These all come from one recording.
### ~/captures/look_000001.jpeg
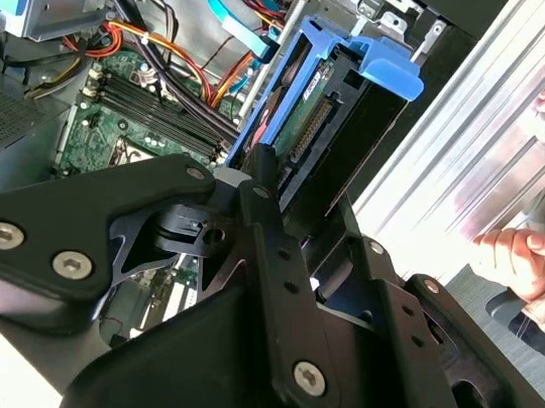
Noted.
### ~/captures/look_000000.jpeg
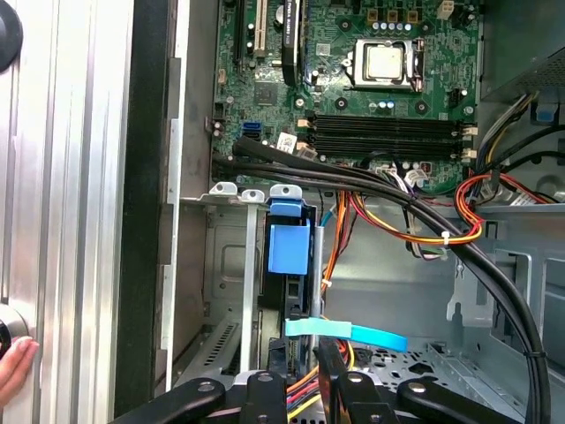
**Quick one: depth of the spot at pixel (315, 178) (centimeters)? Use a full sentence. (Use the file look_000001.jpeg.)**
The spot at pixel (315, 178) appears at a camera distance of 13.3 cm.

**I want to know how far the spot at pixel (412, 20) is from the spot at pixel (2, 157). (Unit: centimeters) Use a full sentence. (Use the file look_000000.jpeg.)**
The vector from the spot at pixel (412, 20) to the spot at pixel (2, 157) has a length of 42.9 cm.

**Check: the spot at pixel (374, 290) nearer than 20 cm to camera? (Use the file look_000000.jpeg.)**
no

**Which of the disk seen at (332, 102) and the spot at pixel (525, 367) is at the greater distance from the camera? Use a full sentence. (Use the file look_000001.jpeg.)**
Of the disk seen at (332, 102) and the spot at pixel (525, 367), the one sitting further away is the spot at pixel (525, 367).

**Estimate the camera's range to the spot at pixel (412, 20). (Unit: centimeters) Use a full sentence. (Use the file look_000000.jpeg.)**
The z-distance from the camera to the spot at pixel (412, 20) is 32.4 cm.

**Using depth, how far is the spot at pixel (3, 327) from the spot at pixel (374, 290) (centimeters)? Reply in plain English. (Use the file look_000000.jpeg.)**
Straight-line distance, the spot at pixel (3, 327) to the spot at pixel (374, 290): 36.9 cm.

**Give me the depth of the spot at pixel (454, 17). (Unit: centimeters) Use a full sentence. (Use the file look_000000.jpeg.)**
The distance from the camera to the spot at pixel (454, 17) is 32.5 cm.

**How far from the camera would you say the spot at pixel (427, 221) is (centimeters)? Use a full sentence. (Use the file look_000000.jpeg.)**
The range from the camera to the spot at pixel (427, 221) is 26.0 cm.

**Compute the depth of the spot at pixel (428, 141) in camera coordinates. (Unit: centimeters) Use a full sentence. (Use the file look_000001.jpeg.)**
The spot at pixel (428, 141) appears at a camera distance of 45.7 cm.

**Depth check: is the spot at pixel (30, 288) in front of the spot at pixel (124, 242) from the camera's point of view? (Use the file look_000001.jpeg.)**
yes

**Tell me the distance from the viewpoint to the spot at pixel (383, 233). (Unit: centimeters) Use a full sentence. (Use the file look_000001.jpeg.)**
The picture puts the spot at pixel (383, 233) at a depth of 51.7 cm.

